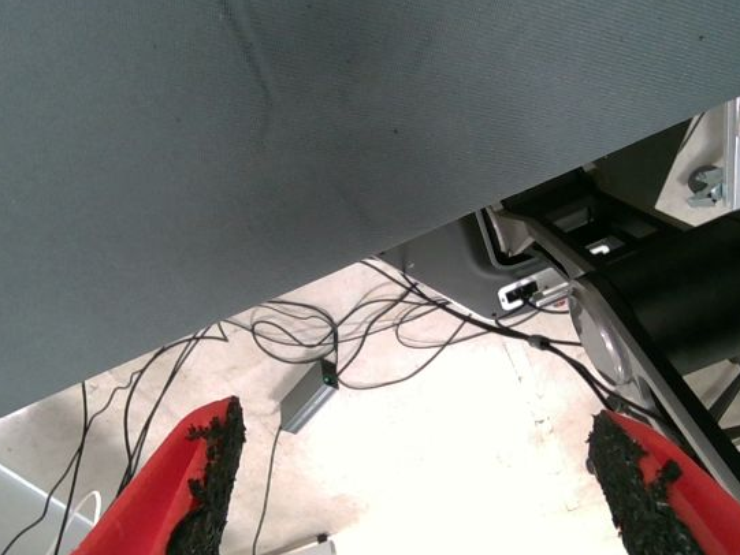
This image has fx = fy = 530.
<question>Tell me the distance between the camera and the spot at pixel <680, 434>. Report lengths in cm.</question>
<answer>40.7 centimeters</answer>
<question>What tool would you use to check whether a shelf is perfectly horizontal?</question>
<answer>A spirit level</answer>
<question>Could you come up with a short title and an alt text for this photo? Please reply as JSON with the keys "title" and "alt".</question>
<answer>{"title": "Cables Below the Edge", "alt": "A view past the edge of a grey surface to a pale floor with tangled black cables, black equipment on the right, and two red gripper fingers with ragged black tips at the bottom."}</answer>
<question>Where along the depth axis is the point near <309, 399>, counting from the camera in cm?</question>
<answer>135.5 centimeters</answer>
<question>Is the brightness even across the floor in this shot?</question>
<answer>No, the lower middle is overexposed</answer>
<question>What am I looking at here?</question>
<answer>Two red gripper fingers with worn black tips reach in near the edge of a grey surface, with a pale floor, loose black cables and black equipment beyond it.</answer>
